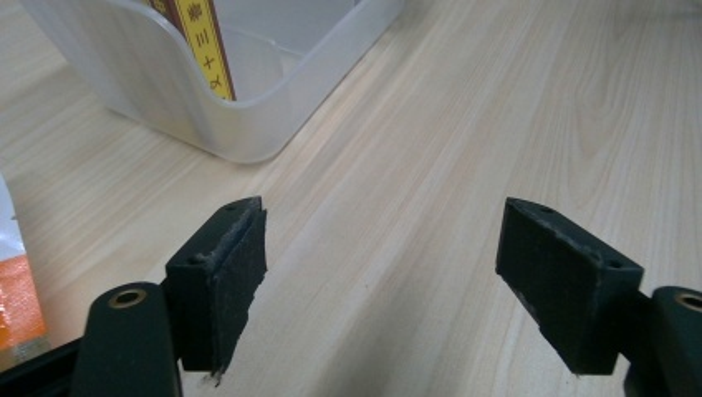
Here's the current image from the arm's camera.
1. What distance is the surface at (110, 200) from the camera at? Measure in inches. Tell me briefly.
7.4 inches.
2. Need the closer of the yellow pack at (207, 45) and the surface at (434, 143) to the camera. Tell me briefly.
Looks like the yellow pack at (207, 45).
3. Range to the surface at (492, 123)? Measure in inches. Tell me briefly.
Depth: 9.0 inches.
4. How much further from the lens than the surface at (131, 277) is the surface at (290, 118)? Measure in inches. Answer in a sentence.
It's 1.2 inches farther away.
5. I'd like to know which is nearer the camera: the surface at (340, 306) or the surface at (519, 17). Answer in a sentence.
The surface at (340, 306) is closer.
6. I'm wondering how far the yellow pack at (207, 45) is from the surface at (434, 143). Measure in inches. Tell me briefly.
~5.2 inches
